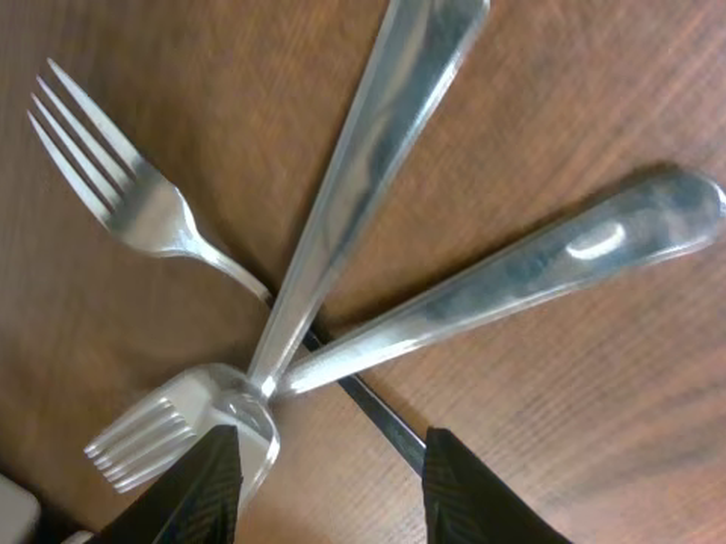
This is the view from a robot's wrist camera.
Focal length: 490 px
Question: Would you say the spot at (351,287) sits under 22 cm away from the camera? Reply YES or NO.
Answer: YES.

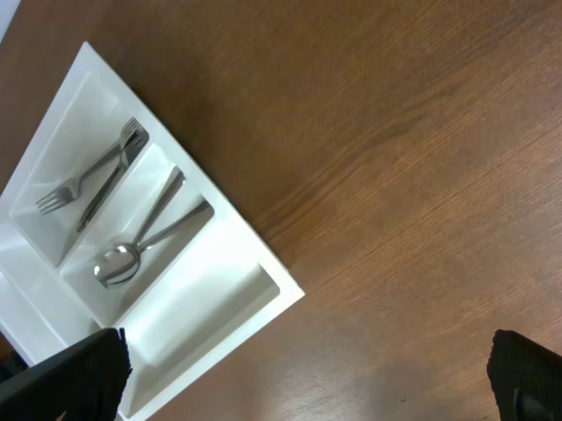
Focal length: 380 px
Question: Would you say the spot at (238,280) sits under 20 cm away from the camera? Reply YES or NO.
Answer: NO.

